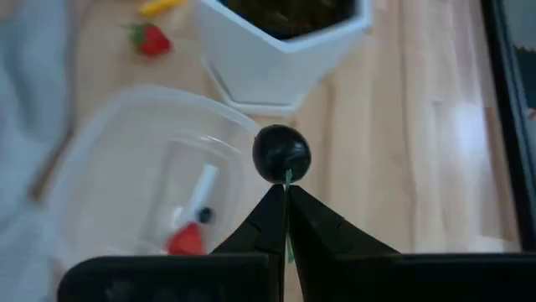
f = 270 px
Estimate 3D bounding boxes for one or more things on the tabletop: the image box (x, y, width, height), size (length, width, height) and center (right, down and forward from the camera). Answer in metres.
- red strawberry: [131, 23, 41, 34], [0.042, 0.030, 0.024], [-0.133, -0.122, 0.306] m

